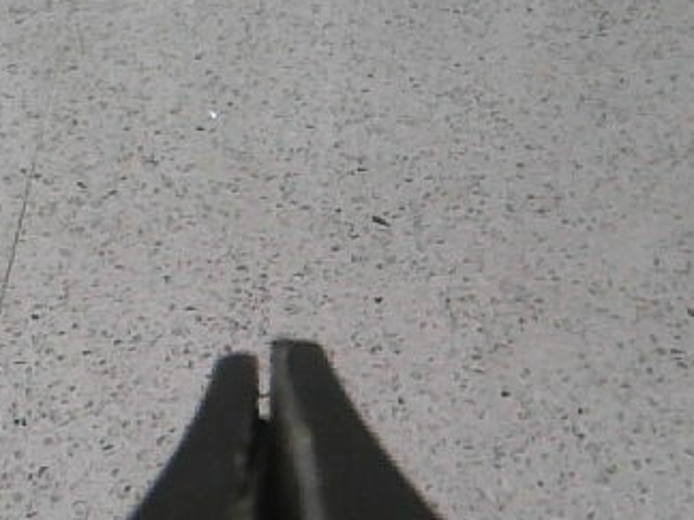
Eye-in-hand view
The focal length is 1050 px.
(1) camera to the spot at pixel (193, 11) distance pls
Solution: Looking through the camera, the spot at pixel (193, 11) is about 434 mm away.
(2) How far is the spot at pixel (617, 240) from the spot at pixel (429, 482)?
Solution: The spot at pixel (429, 482) lies at a distance from the spot at pixel (617, 240) of about 112 mm.
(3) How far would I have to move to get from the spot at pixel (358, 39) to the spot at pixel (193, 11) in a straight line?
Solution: The Euclidean distance from the spot at pixel (358, 39) to the spot at pixel (193, 11) measures 72 mm.
